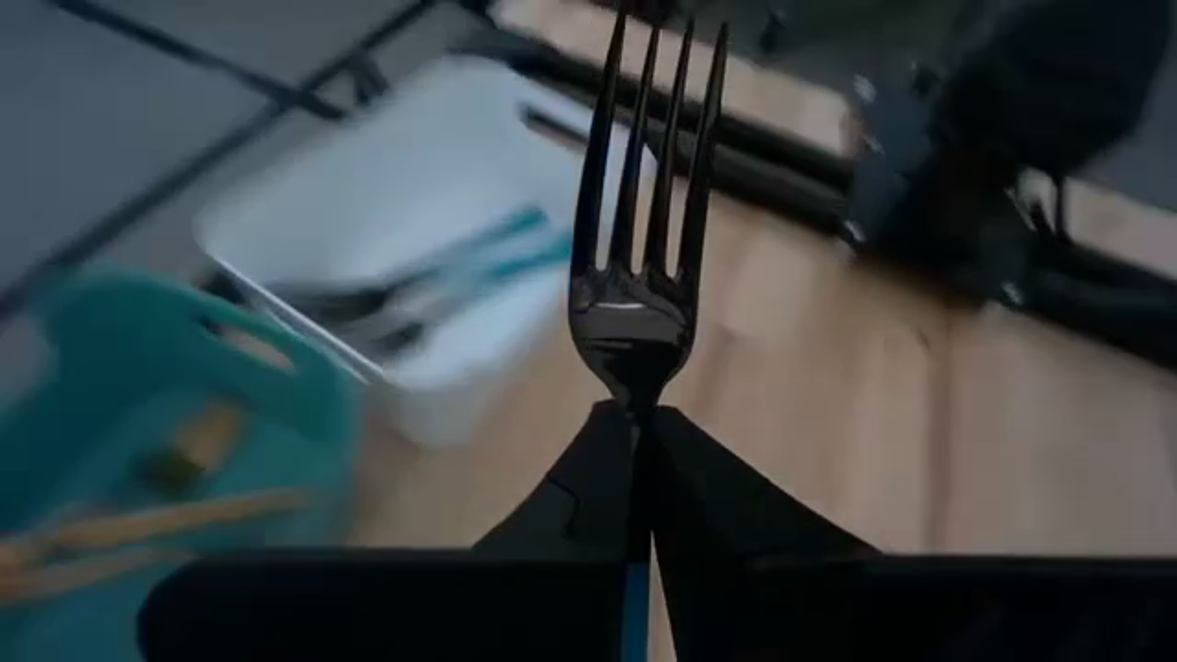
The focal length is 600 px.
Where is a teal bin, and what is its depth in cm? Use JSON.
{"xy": [149, 365], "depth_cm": 26.8}
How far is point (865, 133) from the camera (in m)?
0.464
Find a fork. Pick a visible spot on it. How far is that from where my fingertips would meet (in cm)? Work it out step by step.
Where the fingertips would meet: at (647, 440), depth: about 11.0 cm
Fork: at (631, 309), depth: about 10.2 cm
Ahead = object depth - fingertip depth = 10.2 - 11.0 = -0.8 cm
Right of the fingertips: about -0.3 cm
Down from the fingertips: about -2.4 cm
Straight-line distance = sqrt(ahead^2 + right^2 + down^2) = sqrt((-0.8)^2 + (-0.3)^2 + (-2.4)^2) = 2.5 cm
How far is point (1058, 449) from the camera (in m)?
0.346
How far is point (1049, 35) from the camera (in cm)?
29.2
